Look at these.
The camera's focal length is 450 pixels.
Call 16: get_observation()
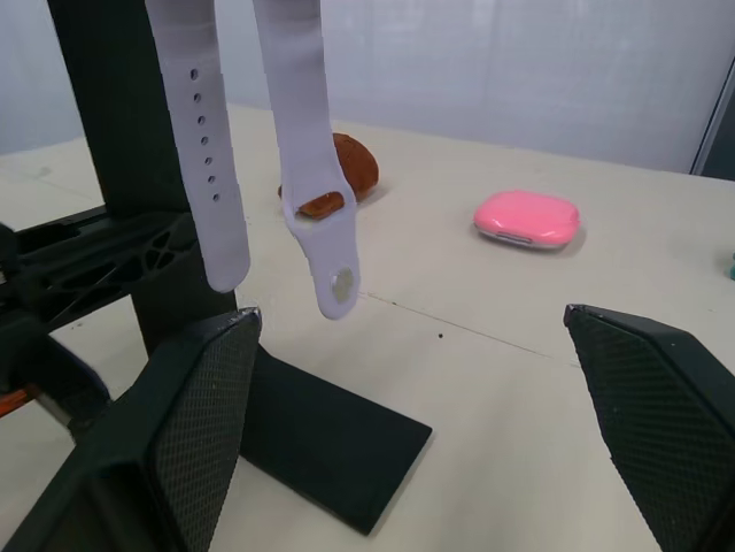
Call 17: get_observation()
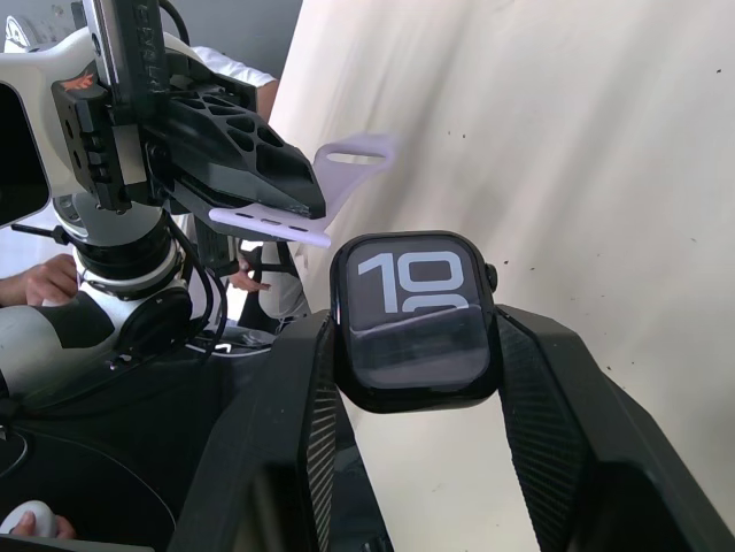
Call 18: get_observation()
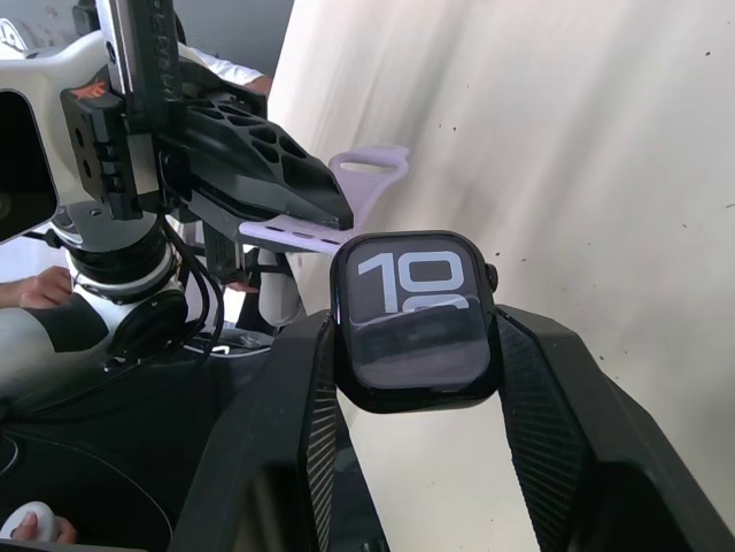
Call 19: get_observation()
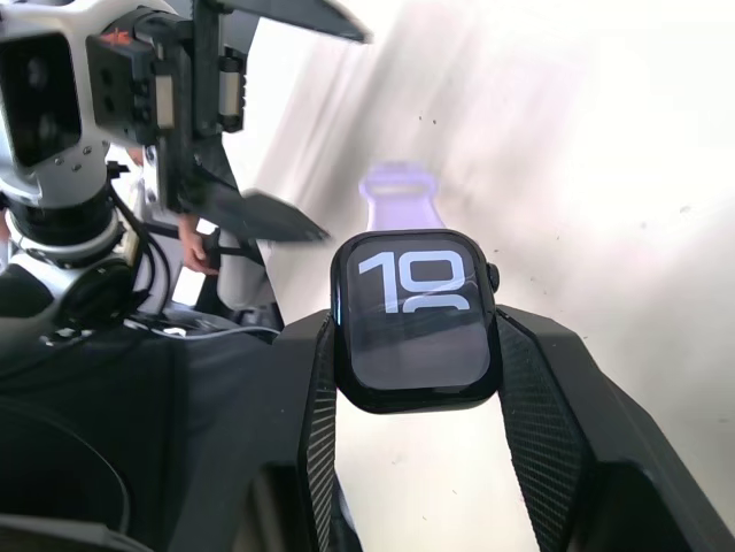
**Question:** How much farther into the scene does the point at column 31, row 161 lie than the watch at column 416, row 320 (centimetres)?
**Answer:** About 6.8 centimetres

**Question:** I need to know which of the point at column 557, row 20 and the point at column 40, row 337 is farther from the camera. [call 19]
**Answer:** The point at column 40, row 337

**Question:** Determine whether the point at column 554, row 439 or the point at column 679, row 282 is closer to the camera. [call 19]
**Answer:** The point at column 554, row 439

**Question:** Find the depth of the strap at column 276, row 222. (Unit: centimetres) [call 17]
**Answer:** About 10.9 centimetres

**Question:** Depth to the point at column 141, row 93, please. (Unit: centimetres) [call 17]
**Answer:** About 13.3 centimetres

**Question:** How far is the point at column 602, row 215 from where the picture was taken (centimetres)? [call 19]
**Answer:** About 13.3 centimetres

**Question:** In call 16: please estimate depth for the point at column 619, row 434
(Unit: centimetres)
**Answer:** About 8.2 centimetres

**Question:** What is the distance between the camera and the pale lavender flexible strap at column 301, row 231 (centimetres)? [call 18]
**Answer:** About 11.2 centimetres

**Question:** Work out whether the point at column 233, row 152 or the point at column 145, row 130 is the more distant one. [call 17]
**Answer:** The point at column 145, row 130

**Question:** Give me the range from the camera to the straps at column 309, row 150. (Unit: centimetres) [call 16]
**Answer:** About 13.5 centimetres

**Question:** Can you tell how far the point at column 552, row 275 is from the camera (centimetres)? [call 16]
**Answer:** About 31.7 centimetres

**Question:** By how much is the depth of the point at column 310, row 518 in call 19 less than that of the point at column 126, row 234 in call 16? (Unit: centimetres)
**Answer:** 8.8 centimetres

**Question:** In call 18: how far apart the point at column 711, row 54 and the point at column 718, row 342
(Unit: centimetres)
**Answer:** About 7.4 centimetres

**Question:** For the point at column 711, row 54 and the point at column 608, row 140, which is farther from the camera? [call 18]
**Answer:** The point at column 608, row 140

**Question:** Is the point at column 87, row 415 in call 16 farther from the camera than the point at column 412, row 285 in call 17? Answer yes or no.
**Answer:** Yes

